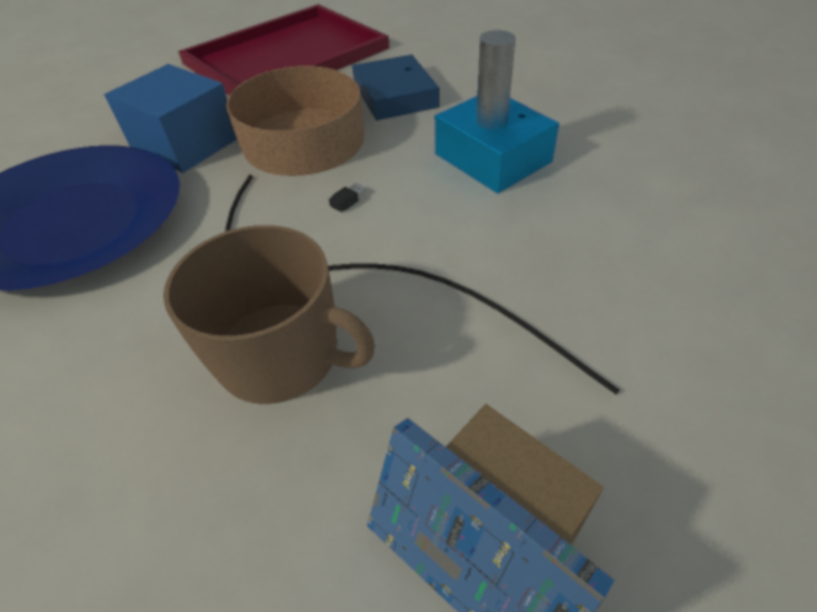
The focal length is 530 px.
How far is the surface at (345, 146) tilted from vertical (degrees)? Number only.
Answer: 2
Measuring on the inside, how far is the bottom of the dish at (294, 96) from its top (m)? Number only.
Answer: 0.04
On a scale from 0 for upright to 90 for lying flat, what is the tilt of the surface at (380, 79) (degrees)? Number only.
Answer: 90
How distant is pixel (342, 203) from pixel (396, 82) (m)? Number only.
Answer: 0.18
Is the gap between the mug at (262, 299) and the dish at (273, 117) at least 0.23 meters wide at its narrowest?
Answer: No
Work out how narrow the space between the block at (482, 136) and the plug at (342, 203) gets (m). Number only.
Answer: 0.08
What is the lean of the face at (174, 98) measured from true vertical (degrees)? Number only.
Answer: 89
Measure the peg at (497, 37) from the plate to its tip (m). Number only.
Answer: 0.07
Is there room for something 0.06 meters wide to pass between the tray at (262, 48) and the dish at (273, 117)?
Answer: No
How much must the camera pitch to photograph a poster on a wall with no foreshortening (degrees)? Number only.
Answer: 49
